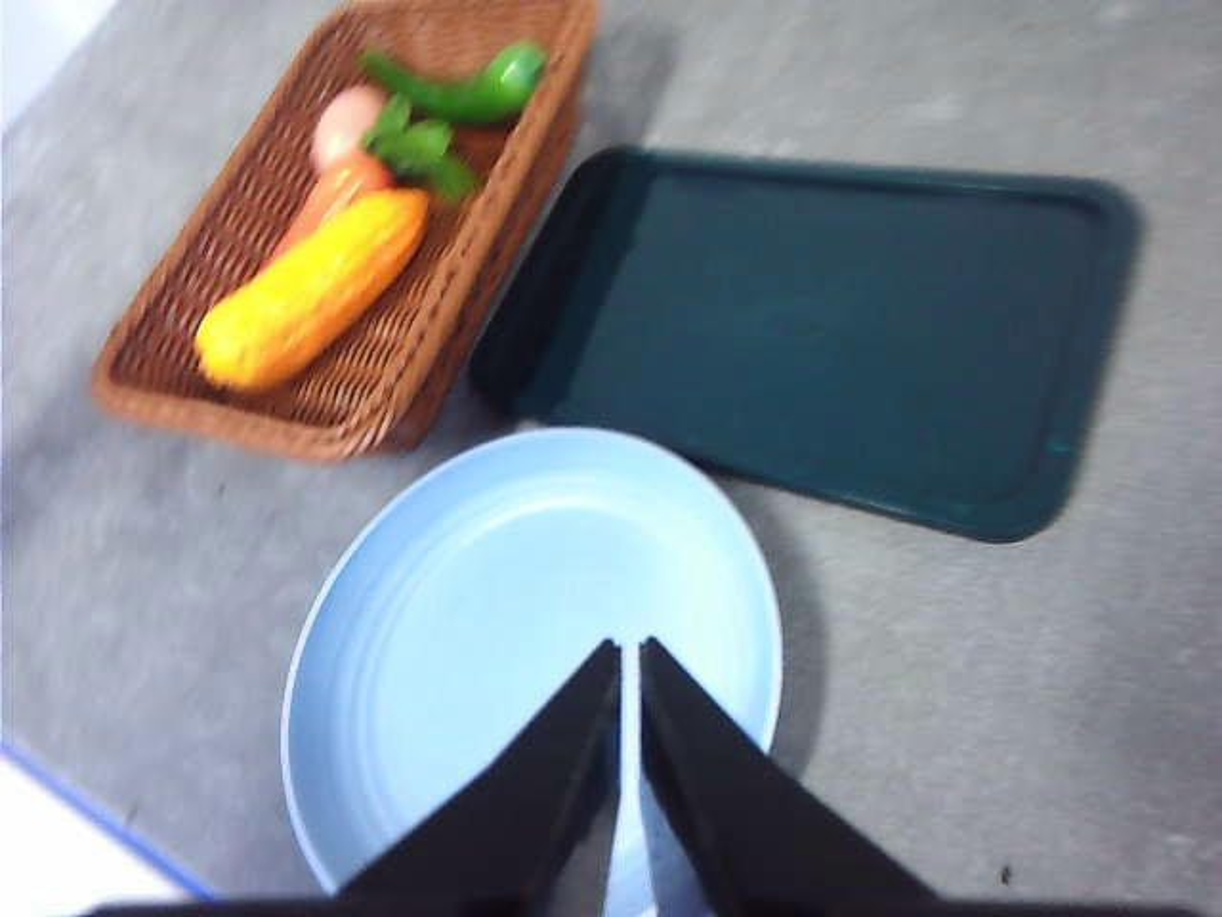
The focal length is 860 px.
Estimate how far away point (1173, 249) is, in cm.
32.9
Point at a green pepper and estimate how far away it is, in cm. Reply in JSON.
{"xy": [489, 96], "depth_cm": 43.2}
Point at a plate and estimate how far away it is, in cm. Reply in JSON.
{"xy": [548, 543], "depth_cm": 36.1}
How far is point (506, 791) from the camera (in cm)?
7.9
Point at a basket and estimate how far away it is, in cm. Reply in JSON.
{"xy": [146, 367], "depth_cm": 43.4}
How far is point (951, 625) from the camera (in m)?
0.294
